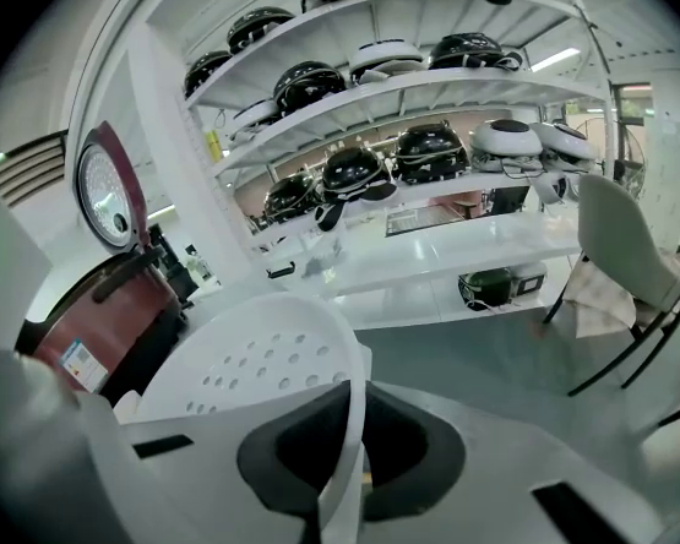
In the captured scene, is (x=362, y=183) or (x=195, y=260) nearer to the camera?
(x=362, y=183)

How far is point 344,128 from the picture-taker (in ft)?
3.439

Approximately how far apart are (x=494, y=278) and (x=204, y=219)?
5.806 ft

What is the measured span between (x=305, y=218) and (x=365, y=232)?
0.876 meters

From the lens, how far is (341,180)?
81.2cm

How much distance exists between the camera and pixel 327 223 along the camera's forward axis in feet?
2.453

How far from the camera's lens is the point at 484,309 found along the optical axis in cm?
103.4

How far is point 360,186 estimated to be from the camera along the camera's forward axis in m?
0.785

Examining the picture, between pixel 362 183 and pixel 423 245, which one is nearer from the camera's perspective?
pixel 362 183

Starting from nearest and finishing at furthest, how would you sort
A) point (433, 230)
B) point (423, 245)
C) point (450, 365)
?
point (450, 365), point (423, 245), point (433, 230)

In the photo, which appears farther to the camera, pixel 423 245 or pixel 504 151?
pixel 423 245

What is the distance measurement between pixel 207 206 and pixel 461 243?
1440 millimetres

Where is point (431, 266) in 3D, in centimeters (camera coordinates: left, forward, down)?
(-46.8, 88.3, -3.5)

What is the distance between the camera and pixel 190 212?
87.3 centimetres

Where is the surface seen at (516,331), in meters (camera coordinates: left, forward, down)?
(-0.959, 0.725, 0.301)

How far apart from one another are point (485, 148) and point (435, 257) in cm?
59.0

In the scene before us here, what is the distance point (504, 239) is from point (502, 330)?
0.521m

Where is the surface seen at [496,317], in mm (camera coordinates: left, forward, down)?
(-917, 851, 250)

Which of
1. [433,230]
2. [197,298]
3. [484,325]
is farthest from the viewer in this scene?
[197,298]

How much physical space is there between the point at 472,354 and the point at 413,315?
529 mm

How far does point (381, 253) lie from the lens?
1212 millimetres

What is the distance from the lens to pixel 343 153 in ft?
2.725

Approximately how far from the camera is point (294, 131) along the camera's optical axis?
75.0 centimetres
